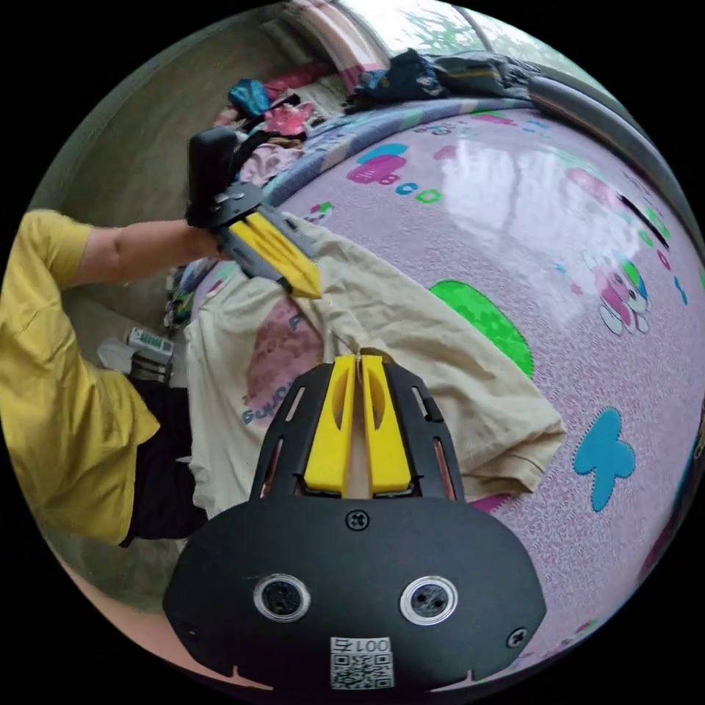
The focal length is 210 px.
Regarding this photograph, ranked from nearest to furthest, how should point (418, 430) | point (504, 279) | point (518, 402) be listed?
point (418, 430) → point (518, 402) → point (504, 279)

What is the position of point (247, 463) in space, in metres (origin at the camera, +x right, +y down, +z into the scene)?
(-0.168, 0.160, 0.276)

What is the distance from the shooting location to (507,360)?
17.4cm

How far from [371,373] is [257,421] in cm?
25.8

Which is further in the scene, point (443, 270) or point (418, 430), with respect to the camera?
point (443, 270)

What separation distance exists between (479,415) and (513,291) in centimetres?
16.2

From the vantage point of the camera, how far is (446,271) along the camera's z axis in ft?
0.800

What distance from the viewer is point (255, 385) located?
0.315m

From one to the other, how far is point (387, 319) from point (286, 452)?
20.7cm

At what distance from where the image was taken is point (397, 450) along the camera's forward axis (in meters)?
0.069

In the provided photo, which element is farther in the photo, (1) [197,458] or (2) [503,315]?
(1) [197,458]

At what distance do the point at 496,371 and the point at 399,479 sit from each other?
171 millimetres

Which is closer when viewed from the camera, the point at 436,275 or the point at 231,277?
the point at 436,275

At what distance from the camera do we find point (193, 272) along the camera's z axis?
2.011ft

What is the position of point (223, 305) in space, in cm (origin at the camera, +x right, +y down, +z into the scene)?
(-33.0, -14.0, 45.2)

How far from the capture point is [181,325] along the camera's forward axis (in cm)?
255.0

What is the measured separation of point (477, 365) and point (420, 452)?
0.157 meters

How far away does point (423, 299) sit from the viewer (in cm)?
23.4

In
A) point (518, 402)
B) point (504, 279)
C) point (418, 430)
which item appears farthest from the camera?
point (504, 279)

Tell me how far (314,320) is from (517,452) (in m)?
0.295

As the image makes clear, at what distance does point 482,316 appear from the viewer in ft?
0.689

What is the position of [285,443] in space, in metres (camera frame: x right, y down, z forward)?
(-0.025, 0.030, 0.070)

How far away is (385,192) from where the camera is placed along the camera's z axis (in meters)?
0.345
